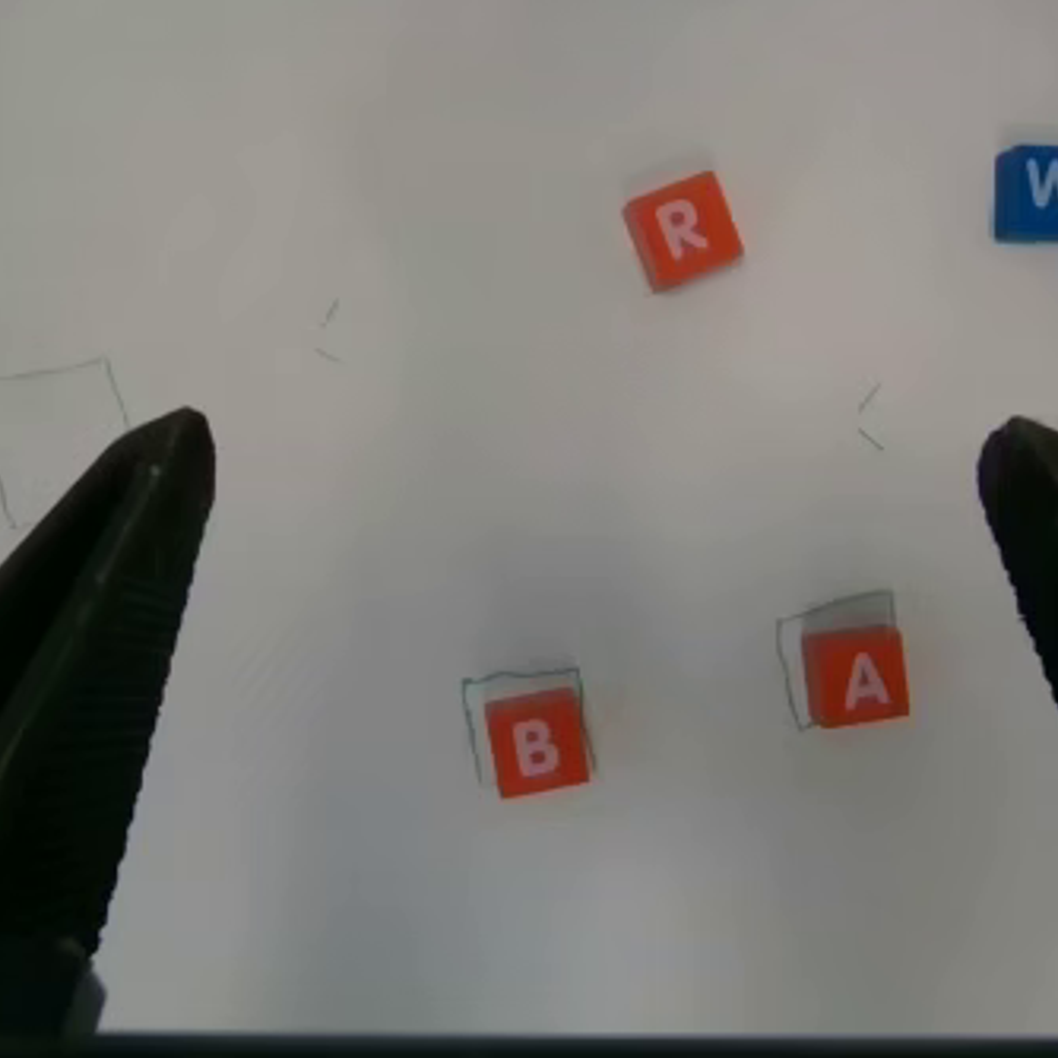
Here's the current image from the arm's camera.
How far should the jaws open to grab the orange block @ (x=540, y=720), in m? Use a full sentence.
Side to side, the width of the orange block @ (x=540, y=720) is about 0.031m.
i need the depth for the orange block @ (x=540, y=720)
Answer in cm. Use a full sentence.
In camera coordinates, the orange block @ (x=540, y=720) has a depth of 33.1cm.
